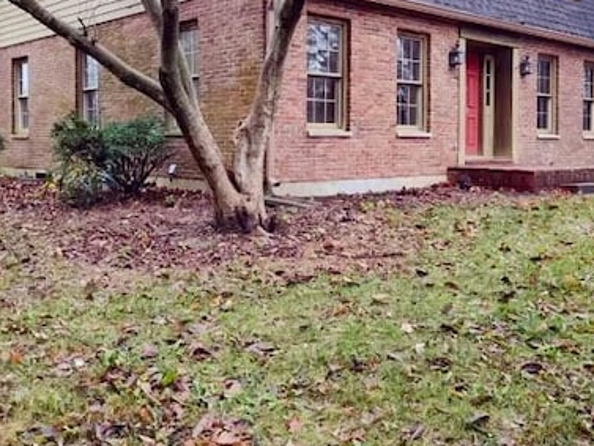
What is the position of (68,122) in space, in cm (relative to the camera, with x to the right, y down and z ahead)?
(-342, -151, 1045)

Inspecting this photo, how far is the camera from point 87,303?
5363 mm

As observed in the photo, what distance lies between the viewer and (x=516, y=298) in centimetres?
514

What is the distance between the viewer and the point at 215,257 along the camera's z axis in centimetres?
667

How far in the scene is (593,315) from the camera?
4.75 metres

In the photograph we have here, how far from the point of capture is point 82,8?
13.1m

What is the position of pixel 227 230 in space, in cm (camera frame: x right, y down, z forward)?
(-74, 8, 758)

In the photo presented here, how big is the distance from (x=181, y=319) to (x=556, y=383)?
8.09 feet

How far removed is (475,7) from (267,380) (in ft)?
34.3

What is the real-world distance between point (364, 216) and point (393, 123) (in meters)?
3.38

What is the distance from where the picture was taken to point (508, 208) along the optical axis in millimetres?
9349

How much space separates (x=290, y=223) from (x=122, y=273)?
7.85 ft

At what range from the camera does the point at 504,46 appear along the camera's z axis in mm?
13459

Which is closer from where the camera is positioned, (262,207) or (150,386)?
(150,386)

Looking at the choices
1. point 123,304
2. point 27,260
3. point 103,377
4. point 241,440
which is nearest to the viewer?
point 241,440

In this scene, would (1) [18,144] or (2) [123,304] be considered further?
(1) [18,144]

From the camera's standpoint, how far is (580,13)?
15.5 metres

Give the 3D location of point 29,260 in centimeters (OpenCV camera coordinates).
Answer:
(-258, 36, 683)

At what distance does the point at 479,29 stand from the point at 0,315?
1030 cm

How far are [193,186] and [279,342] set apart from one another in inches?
262

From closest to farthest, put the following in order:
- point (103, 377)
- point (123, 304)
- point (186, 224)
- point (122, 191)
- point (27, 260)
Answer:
point (103, 377)
point (123, 304)
point (27, 260)
point (186, 224)
point (122, 191)

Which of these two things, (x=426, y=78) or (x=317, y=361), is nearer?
(x=317, y=361)

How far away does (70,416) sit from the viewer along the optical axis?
11.8 feet
